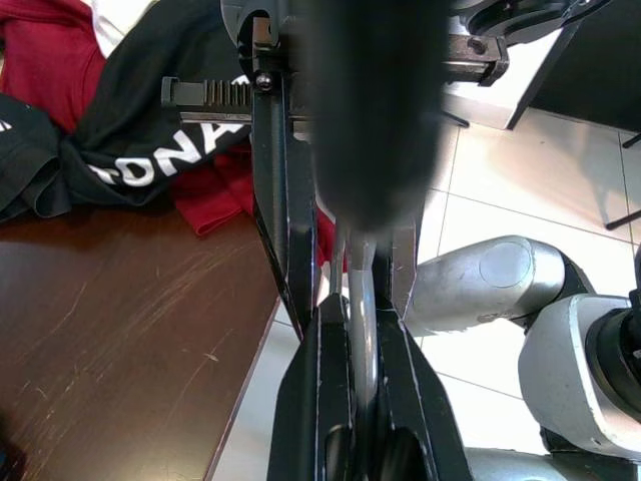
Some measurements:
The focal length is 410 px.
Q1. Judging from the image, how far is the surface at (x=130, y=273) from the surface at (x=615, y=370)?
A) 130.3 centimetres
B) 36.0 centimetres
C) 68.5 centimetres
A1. B) 36.0 centimetres

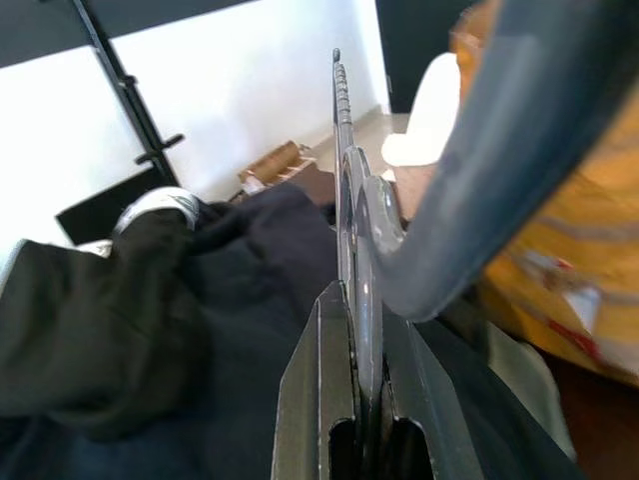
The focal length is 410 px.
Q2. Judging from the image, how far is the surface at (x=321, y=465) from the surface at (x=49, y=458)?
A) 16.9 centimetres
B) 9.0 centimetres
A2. A) 16.9 centimetres

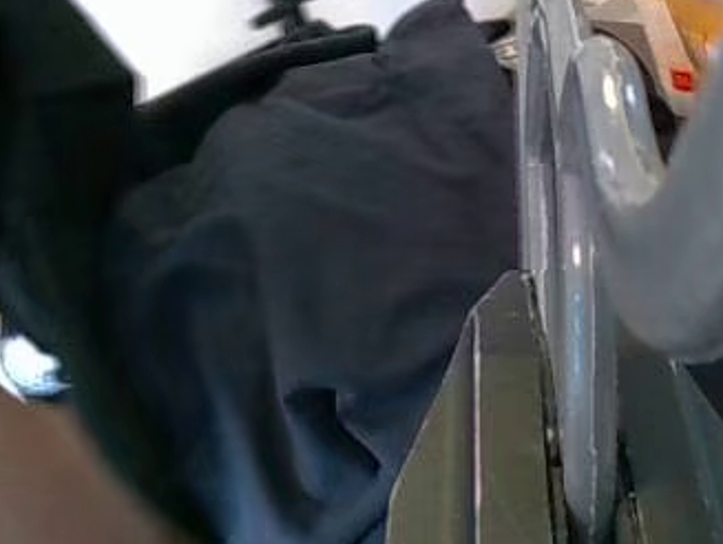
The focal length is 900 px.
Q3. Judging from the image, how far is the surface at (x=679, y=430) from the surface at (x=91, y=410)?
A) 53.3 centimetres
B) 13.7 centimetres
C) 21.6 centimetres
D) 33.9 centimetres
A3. D) 33.9 centimetres

